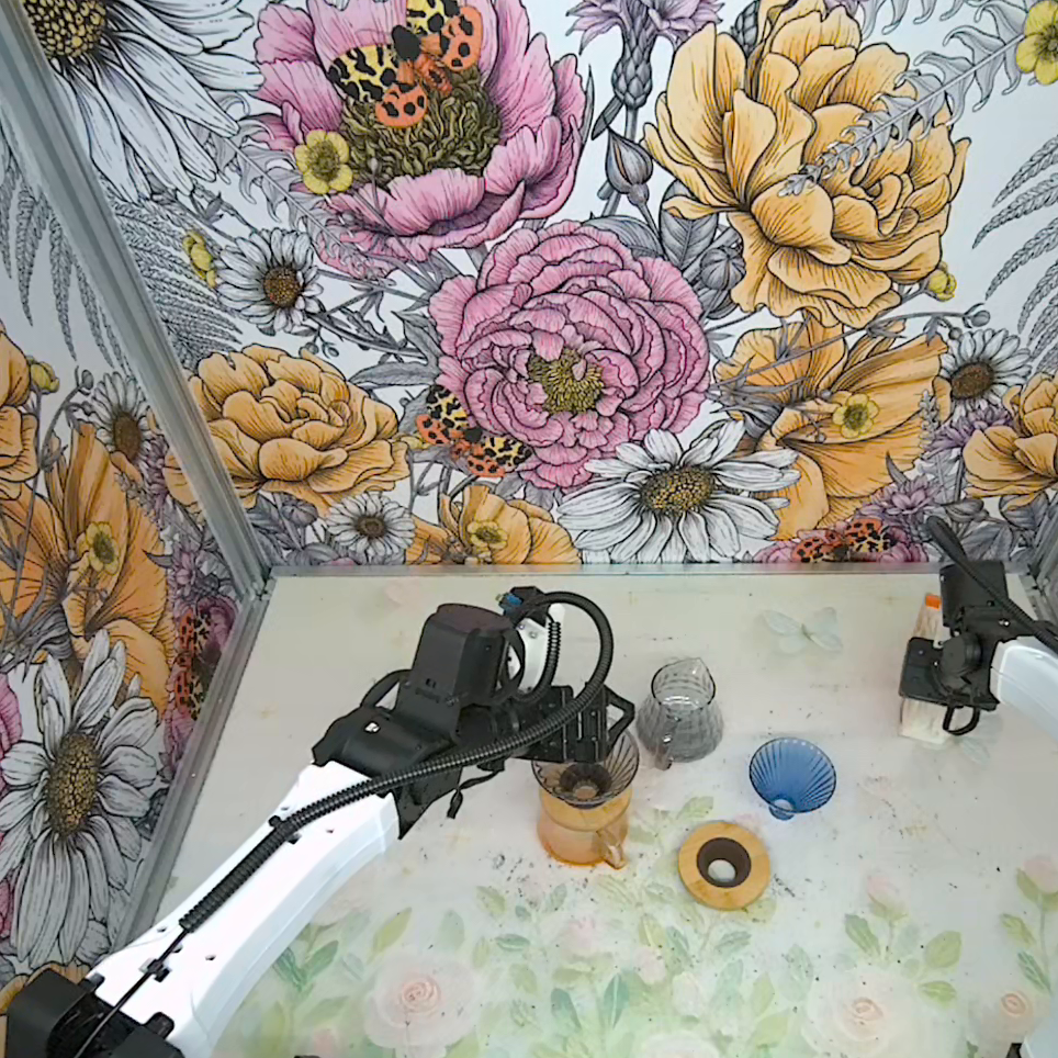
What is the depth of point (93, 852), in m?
0.901
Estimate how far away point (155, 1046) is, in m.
0.400
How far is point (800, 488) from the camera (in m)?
1.177
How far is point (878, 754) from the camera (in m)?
1.043
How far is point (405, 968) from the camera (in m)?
0.875
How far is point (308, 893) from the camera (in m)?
0.494
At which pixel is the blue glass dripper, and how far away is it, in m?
(790, 776), 0.975 m
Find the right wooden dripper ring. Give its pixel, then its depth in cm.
(724, 899), 89.2 cm
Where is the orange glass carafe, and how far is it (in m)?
(570, 834), 0.894 m
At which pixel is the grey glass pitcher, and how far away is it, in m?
(690, 726), 0.989 m
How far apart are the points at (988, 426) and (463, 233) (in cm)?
70.2
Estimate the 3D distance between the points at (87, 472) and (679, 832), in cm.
75.9
